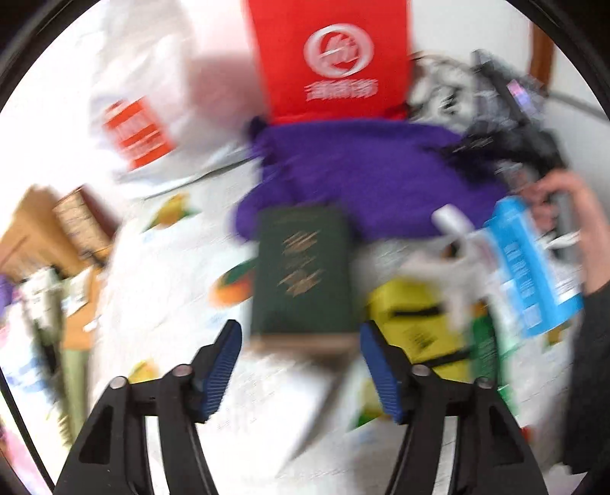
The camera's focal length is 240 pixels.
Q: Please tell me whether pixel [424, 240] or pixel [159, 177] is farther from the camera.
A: pixel [159, 177]
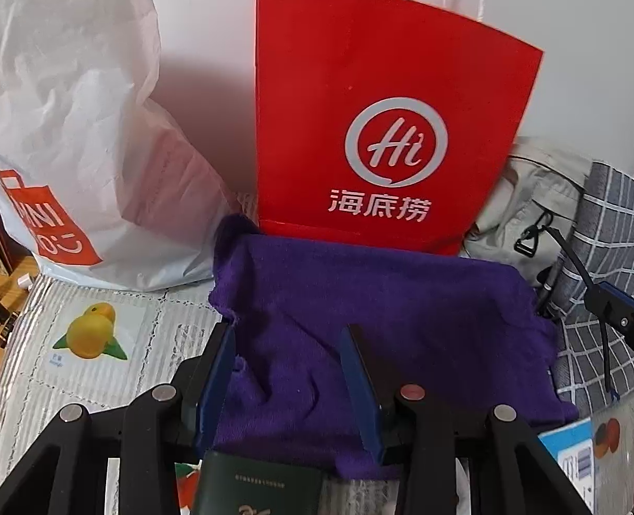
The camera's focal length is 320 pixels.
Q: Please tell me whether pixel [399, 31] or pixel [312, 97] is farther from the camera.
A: pixel [312, 97]
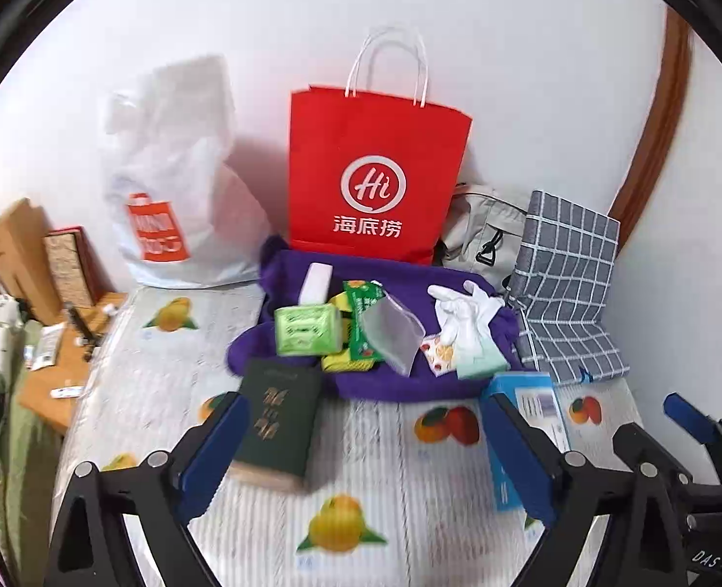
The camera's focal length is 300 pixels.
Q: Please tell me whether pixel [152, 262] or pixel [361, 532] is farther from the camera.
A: pixel [152, 262]
